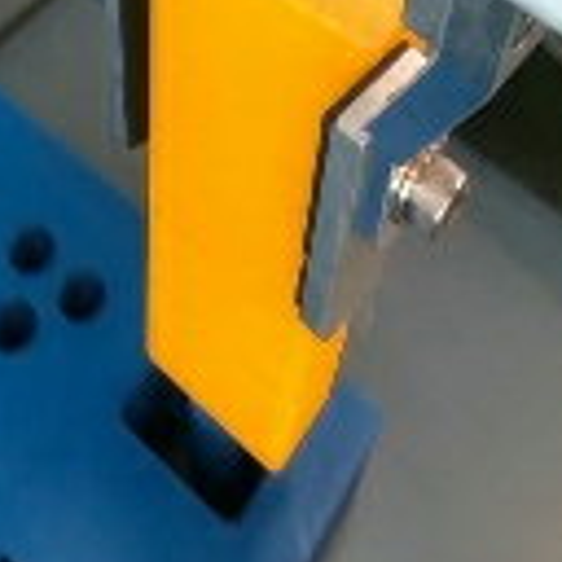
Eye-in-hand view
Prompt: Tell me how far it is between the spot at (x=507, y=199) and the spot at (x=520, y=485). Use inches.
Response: About 4.5 inches.

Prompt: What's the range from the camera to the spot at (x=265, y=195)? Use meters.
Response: About 0.142 meters.

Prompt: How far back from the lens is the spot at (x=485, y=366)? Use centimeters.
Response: About 31.3 centimeters.

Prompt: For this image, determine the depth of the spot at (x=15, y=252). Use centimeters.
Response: About 25.9 centimeters.

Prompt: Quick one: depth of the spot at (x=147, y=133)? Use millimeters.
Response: About 156 millimeters.

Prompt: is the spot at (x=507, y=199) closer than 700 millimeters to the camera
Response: Yes.

